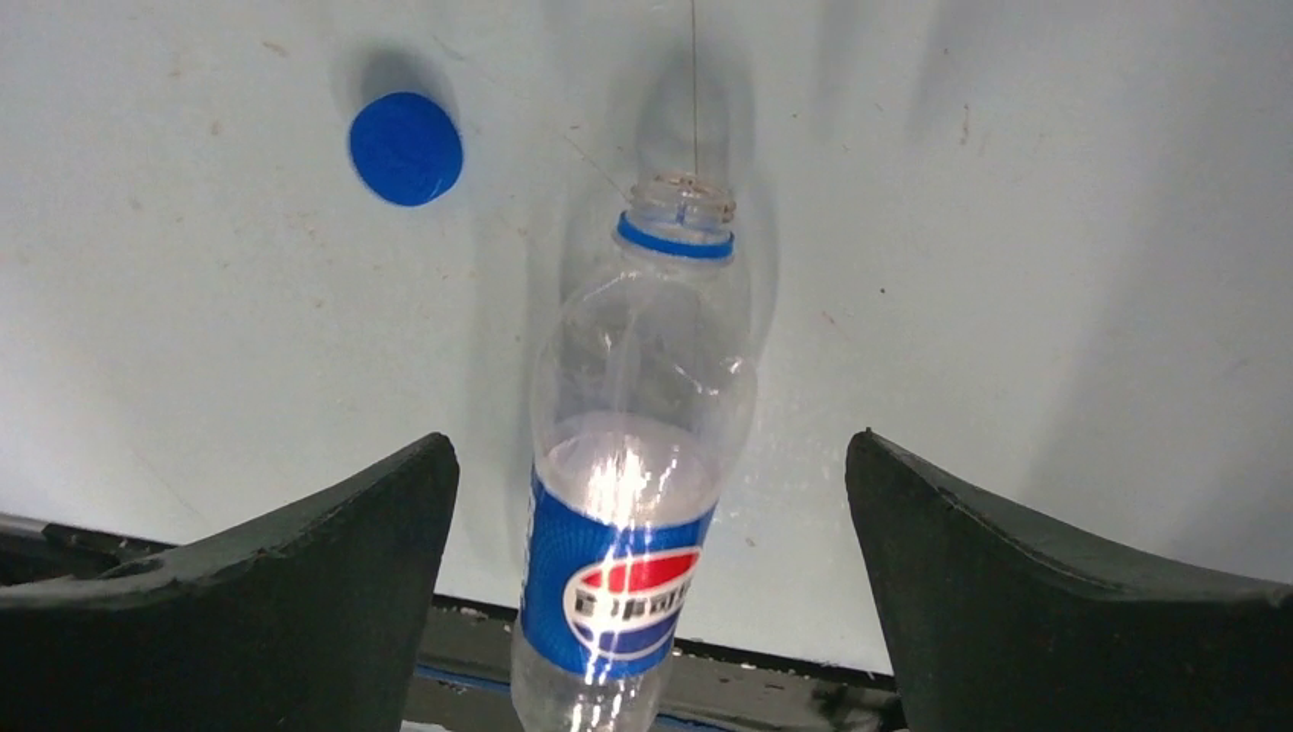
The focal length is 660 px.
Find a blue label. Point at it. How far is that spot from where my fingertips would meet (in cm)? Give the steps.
Where the fingertips would meet: pixel (648, 446), depth ≈ 14.9 cm
Blue label: pixel (607, 575), depth ≈ 19.9 cm
Ahead = object depth - fingertip depth = 19.9 - 14.9 = 5.0 cm
Right of the fingertips ≈ -1.3 cm
Down from the fingertips ≈ 4.5 cm
Total distance = √(ahead² + right² + down²) = √(5.0² + (-1.3)² + 4.5²) = 6.9 cm
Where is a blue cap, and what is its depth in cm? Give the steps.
Pixel: (406, 144)
Edge pixels: (380, 98), (431, 199)
Size in the image = √((431 - 380)² + (199 - 98)²) = 113 px
Real size ≈ 3.0 cm
Depth = focal length · real size / size in the image = 660 · 3.0 / 113 = 17.5 cm
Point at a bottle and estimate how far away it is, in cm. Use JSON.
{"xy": [657, 443], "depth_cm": 18.5}
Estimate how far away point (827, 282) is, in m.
0.191
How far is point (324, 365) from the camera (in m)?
0.249
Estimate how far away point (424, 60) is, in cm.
17.8
